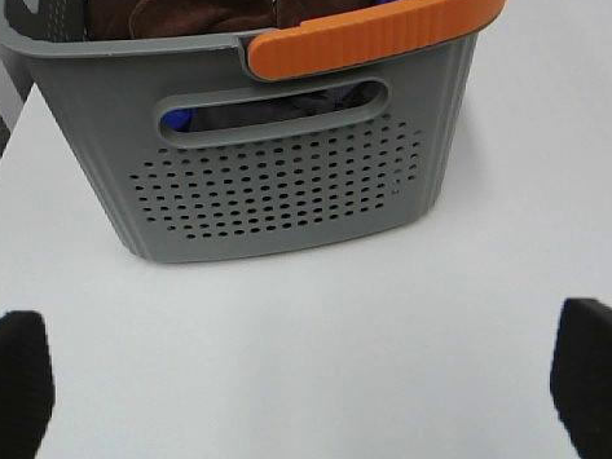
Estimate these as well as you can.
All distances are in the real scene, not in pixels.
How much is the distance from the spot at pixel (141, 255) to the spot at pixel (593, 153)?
Just about 338 millimetres.
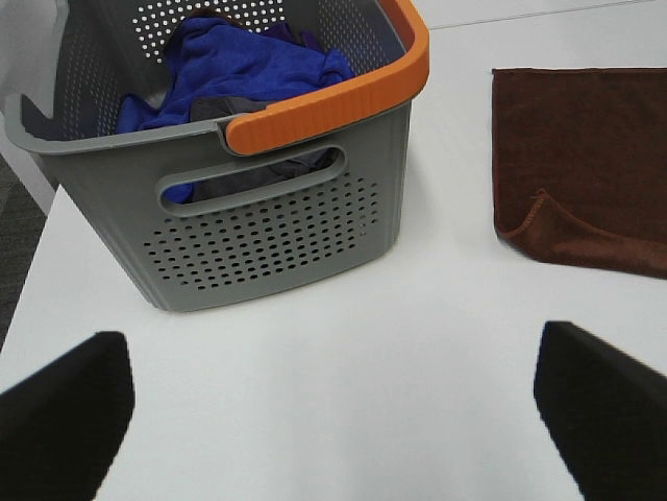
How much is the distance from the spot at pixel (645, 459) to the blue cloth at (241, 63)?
Just about 559 millimetres.
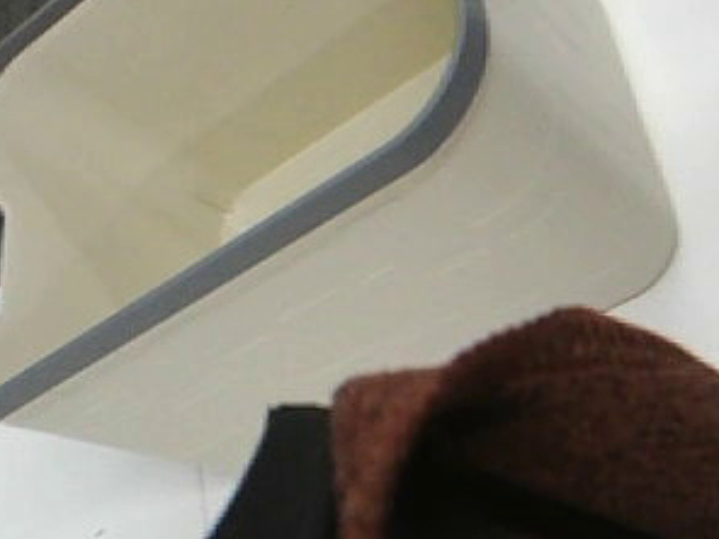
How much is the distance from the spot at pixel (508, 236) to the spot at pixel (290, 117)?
Just about 281 millimetres.
